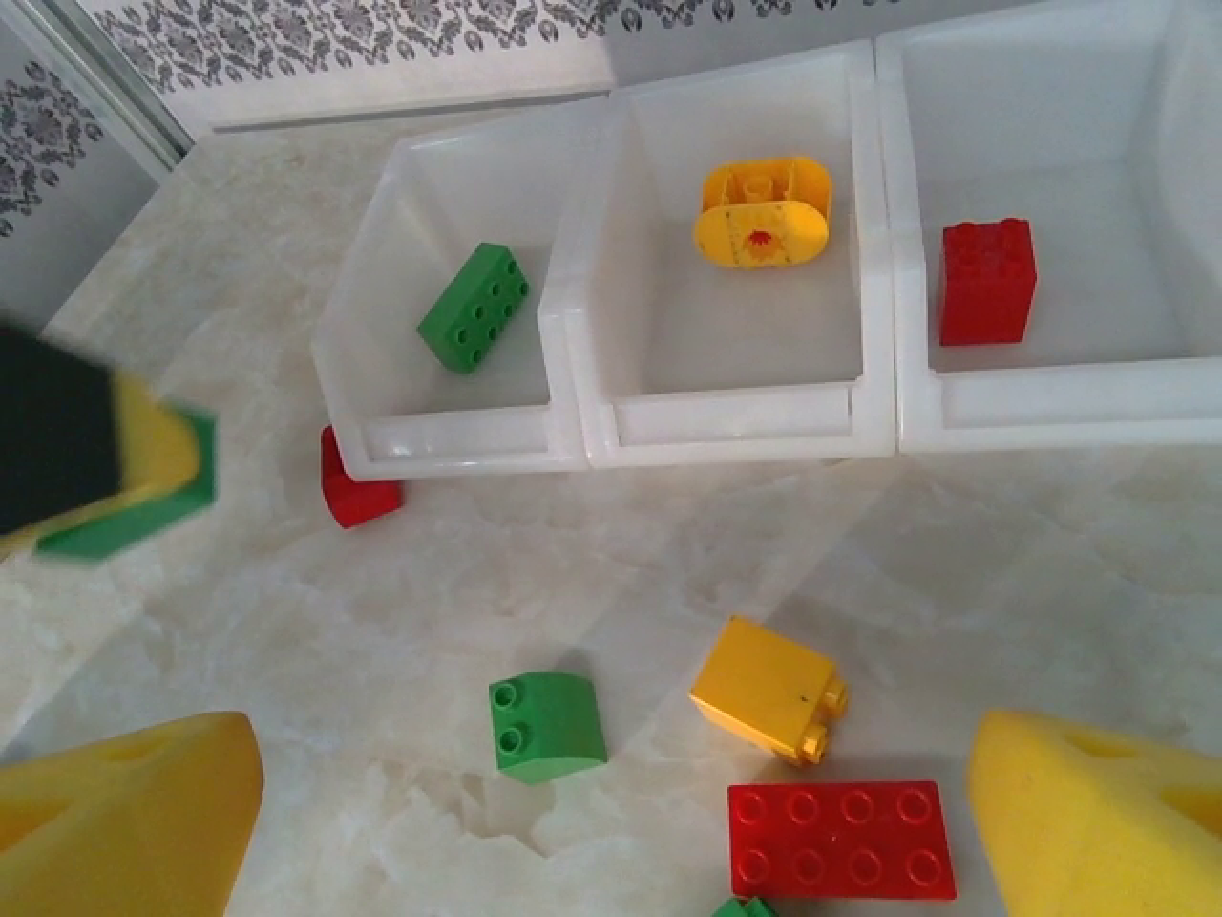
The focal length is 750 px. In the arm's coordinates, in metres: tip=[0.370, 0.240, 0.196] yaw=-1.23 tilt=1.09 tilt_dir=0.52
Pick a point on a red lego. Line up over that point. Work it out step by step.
Red lego: pixel (804, 839)
Spot straight below the gripper: (786, 885)
Offset right in the image ≈ 0.006 m
Offset up in the image ≈ 0.012 m
Image right, in the arm's axes = (cos(yaw), sin(yaw)) = (cos(-1.23), sin(-1.23)) = (0.334, -0.942)
Image up, in the arm's axes = (-sin(yaw), cos(yaw)) = (0.942, 0.334)
Move = offset right × image right + offset up × image up = 0.006 × (0.334, -0.942) + 0.012 × (0.942, 0.334) = (0.013, -0.002) m
Goal = tip + move = (0.370, 0.240) + (0.013, -0.002) = (0.383, 0.238) m
Distance to move = √(0.013² + (-0.002)²) = 0.013 m
Lined up before moving (within 0.02 m)? 0.013 < 0.02, so yes
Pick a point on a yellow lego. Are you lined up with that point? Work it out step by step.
Yellow lego: pixel (766, 688)
Spot straight below the gripper: (786, 885)
Offset right in the image ≈ 0.001 m
Offset up in the image ≈ 0.055 m
Image right, in the arm's axes = (cos(yaw), sin(yaw)) = (cos(-1.23), sin(-1.23)) = (0.334, -0.942)
Image up, in the arm's axes = (-sin(yaw), cos(yaw)) = (0.942, 0.334)
Move = offset right × image right + offset up × image up = 0.001 × (0.334, -0.942) + 0.055 × (0.942, 0.334) = (0.052, 0.017) m
Goal = tip + move = (0.370, 0.240) + (0.052, 0.017) = (0.422, 0.257) m
Distance to move = √(0.052² + 0.017²) = 0.055 m
Lined up (within 0.02 m)? 0.055 ≥ 0.02, so no
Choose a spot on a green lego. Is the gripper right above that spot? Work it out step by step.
Green lego: pixel (545, 711)
Spot straight below the gripper: (786, 885)
Offset right in the image ≈ -0.077 m
Offset up in the image ≈ 0.056 m
Image right, in the arm's axes = (cos(yaw), sin(yaw)) = (cos(-1.23), sin(-1.23)) = (0.334, -0.942)
Image up, in the arm's axes = (-sin(yaw), cos(yaw)) = (0.942, 0.334)
Move = offset right × image right + offset up × image up = -0.077 × (0.334, -0.942) + 0.056 × (0.942, 0.334) = (0.027, 0.091) m
Goal = tip + move = (0.370, 0.240) + (0.027, 0.091) = (0.397, 0.331) m
Distance to move = √(0.027² + 0.091²) = 0.095 m
Lined up (within 0.02 m)? 0.095 ≥ 0.02, so no
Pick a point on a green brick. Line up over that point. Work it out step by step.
Green brick: pixel (464, 323)
Spot straight below the gripper: (786, 885)
Offset right in the image ≈ -0.127 m
Offset up in the image ≈ 0.254 m
Image right, in the arm's axes = (cos(yaw), sin(yaw)) = (cos(-1.23), sin(-1.23)) = (0.334, -0.942)
Image up, in the arm's axes = (-sin(yaw), cos(yaw)) = (0.942, 0.334)
Move = offset right × image right + offset up × image up = -0.127 × (0.334, -0.942) + 0.254 × (0.942, 0.334) = (0.197, 0.204) m
Goal = tip + move = (0.370, 0.240) + (0.197, 0.204) = (0.567, 0.444) m
Distance to move = √(0.197² + 0.204²) = 0.284 m
Lined up before moving (within 0.02 m)? 0.284 ≥ 0.02, so no
